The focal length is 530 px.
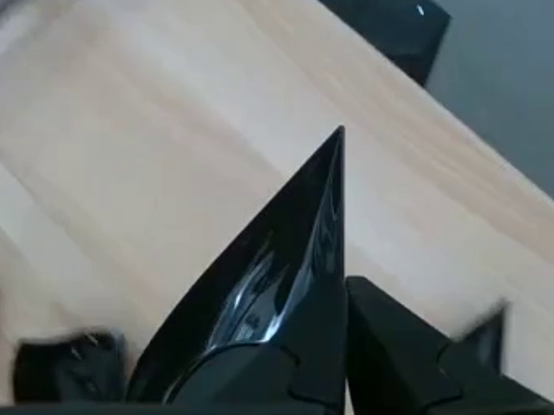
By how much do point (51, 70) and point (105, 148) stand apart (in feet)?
0.199

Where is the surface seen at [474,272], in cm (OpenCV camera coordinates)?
(10.3, 3.4, 27.0)

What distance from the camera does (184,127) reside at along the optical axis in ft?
0.984

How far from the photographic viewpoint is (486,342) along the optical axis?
0.248 m

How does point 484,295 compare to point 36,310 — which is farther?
point 36,310

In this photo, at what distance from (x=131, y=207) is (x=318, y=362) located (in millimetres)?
242

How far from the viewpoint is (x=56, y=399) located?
40.4cm

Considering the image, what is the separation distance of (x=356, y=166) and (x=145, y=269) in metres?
0.127

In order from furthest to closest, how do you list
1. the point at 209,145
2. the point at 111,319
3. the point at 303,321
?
1. the point at 111,319
2. the point at 209,145
3. the point at 303,321

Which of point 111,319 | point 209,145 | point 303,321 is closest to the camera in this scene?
point 303,321

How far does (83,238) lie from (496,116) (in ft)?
3.858

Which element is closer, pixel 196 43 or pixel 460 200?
pixel 460 200

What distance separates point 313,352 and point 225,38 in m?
0.267

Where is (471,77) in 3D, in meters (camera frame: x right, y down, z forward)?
(0.479, -0.320, 1.275)

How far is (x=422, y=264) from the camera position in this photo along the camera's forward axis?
0.273m

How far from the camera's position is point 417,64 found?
2.719 ft

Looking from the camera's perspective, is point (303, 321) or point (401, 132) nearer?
point (303, 321)

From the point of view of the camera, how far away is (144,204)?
29.3cm

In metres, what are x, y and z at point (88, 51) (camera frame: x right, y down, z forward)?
(-0.111, -0.093, 0.314)

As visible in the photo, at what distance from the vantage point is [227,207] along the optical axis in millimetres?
289

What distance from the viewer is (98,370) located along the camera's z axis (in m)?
0.400

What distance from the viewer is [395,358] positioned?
6.9 cm
